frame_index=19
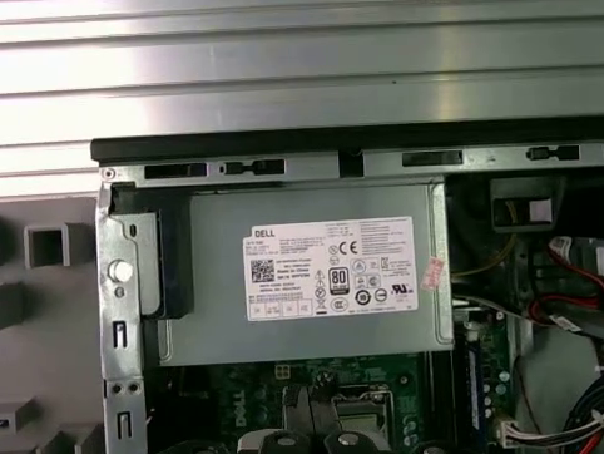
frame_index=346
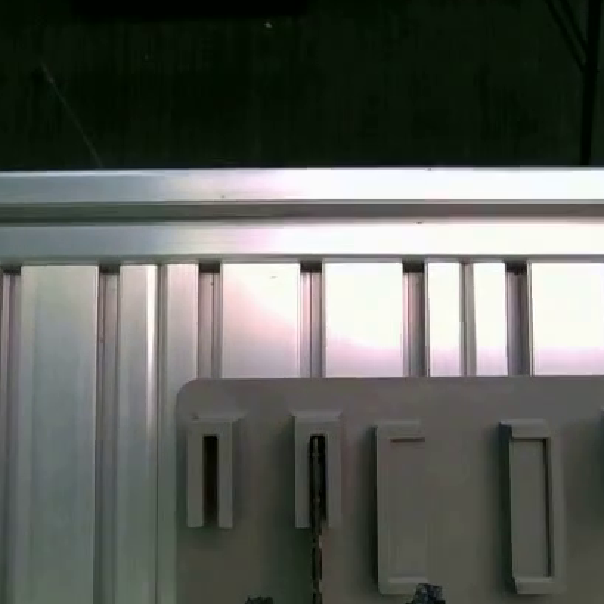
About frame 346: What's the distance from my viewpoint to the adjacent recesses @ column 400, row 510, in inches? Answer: around 8.2 in
